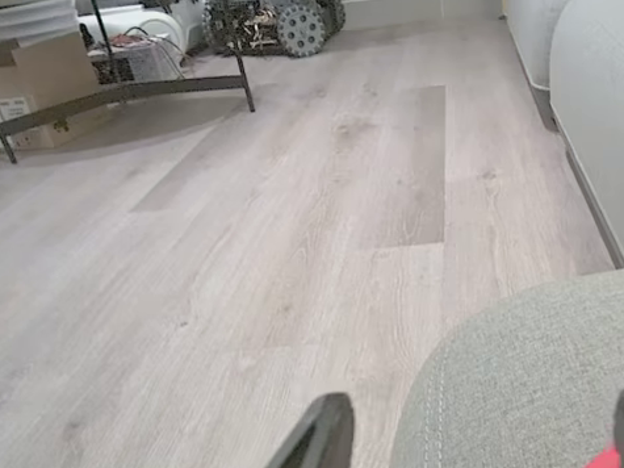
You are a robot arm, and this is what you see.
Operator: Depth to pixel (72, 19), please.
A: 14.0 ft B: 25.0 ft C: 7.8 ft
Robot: C
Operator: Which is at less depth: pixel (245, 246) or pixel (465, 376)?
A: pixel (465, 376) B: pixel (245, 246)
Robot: A
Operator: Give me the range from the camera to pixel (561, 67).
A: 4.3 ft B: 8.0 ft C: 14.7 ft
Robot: A
